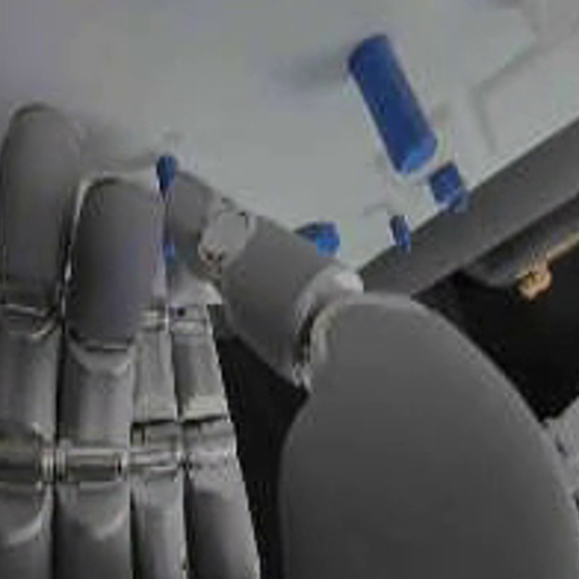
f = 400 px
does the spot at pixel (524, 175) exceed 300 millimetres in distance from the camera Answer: yep
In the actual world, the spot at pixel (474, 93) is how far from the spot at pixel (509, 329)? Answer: 307.2 centimetres
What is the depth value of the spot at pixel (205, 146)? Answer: 14.5 centimetres
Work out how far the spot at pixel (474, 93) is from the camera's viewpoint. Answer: 20.3 centimetres
